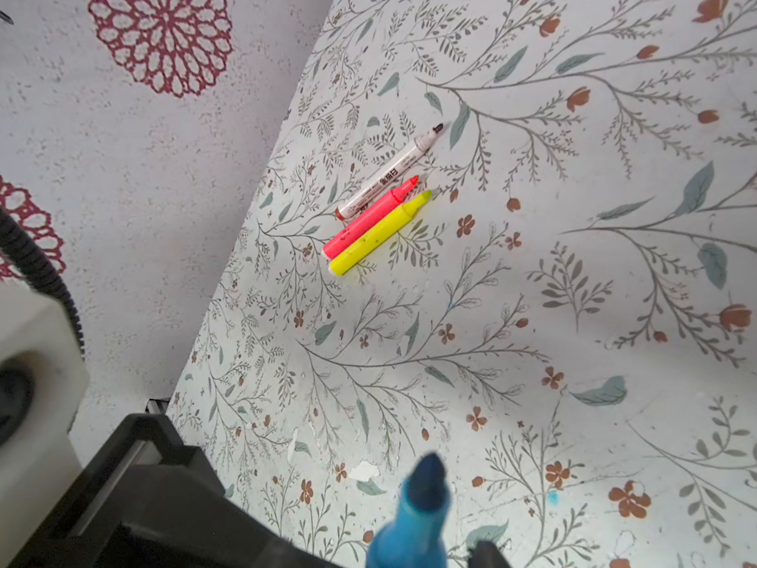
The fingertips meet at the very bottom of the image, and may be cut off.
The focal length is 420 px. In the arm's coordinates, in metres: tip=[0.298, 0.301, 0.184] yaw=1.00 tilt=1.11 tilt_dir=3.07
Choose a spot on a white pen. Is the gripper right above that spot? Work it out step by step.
White pen: pixel (390, 171)
Spot straight below the gripper: (615, 546)
Gap right in the picture ≈ -0.117 m
Gap up in the picture ≈ 0.285 m
Picture right, in the arm's axes = (cos(yaw), sin(yaw)) = (cos(1.00), sin(1.00)) = (0.540, 0.841)
Picture up, in the arm's axes = (-sin(yaw), cos(yaw)) = (-0.841, 0.540)
Move = gap right × picture right + gap up × picture up = -0.117 × (0.540, 0.841) + 0.285 × (-0.841, 0.540) = (-0.303, 0.056) m
New position = tip + move = (0.298, 0.301) + (-0.303, 0.056) = (-0.005, 0.357) m
Length of the move = √((-0.303)² + 0.056²) = 0.308 m
Lined up (within 0.02 m)? 0.308 ≥ 0.02, so no
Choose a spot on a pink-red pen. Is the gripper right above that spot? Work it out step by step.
Pink-red pen: pixel (371, 217)
Spot straight below the gripper: (615, 546)
Gap right in the picture ≈ -0.145 m
Gap up in the picture ≈ 0.254 m
Picture right, in the arm's axes = (cos(yaw), sin(yaw)) = (cos(1.00), sin(1.00)) = (0.540, 0.841)
Picture up, in the arm's axes = (-sin(yaw), cos(yaw)) = (-0.841, 0.540)
Move = gap right × picture right + gap up × picture up = -0.145 × (0.540, 0.841) + 0.254 × (-0.841, 0.540) = (-0.292, 0.015) m
New position = tip + move = (0.298, 0.301) + (-0.292, 0.015) = (0.006, 0.316) m
Length of the move = √((-0.292)² + 0.015²) = 0.292 m
Lined up (within 0.02 m)? 0.292 ≥ 0.02, so no
